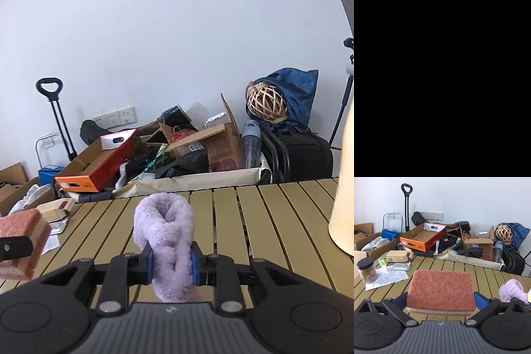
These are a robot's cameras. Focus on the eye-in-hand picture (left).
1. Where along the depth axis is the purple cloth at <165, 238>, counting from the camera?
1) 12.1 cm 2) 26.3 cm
1
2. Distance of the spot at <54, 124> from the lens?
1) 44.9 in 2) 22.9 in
1
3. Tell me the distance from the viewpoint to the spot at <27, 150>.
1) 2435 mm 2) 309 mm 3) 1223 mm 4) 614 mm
3
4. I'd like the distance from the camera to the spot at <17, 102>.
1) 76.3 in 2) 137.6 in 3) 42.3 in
3
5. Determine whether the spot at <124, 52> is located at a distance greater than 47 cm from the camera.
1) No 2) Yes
2
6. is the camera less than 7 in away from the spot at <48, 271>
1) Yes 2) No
2
